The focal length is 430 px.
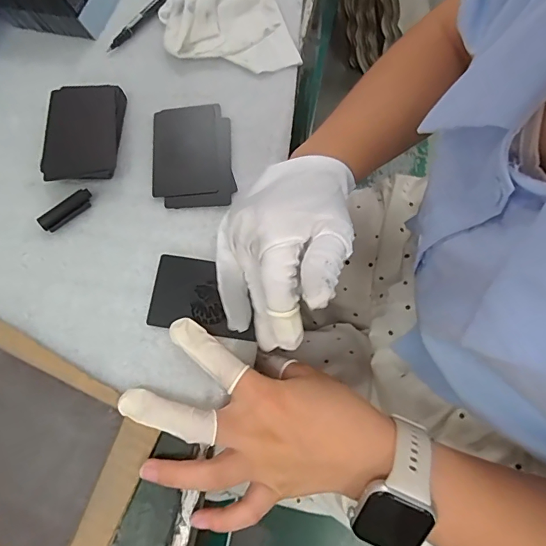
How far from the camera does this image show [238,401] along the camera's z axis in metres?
0.28

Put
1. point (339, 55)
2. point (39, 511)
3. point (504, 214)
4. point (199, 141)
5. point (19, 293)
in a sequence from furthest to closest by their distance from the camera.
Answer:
point (339, 55)
point (199, 141)
point (19, 293)
point (39, 511)
point (504, 214)

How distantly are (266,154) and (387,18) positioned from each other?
104.1 cm

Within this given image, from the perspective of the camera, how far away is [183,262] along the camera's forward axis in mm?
318

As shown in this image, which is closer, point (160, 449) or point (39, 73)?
point (160, 449)

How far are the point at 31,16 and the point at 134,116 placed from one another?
0.15 metres

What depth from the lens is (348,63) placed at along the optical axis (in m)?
1.37

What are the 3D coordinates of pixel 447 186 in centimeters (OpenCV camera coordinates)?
(10.9, -5.5, 27.5)

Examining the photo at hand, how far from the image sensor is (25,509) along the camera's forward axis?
0.26 metres

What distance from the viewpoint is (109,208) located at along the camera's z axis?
0.33 metres

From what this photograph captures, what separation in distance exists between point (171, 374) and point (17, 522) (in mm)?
121

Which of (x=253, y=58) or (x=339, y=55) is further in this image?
(x=339, y=55)

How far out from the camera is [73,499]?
0.869 feet

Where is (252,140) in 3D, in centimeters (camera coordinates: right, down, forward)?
(-1.7, -11.2, 35.7)

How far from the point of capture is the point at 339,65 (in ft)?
4.47

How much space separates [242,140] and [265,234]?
13.1cm

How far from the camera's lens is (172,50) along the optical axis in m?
0.37

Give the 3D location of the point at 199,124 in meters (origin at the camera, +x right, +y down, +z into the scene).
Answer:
(-0.064, -0.129, 0.361)

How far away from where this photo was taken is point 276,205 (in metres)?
0.27

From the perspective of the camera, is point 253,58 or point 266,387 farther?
point 253,58

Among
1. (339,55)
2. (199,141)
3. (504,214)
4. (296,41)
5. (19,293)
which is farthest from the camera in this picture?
(339,55)

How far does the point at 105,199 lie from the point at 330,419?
0.24m

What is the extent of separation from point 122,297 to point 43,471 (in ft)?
0.39
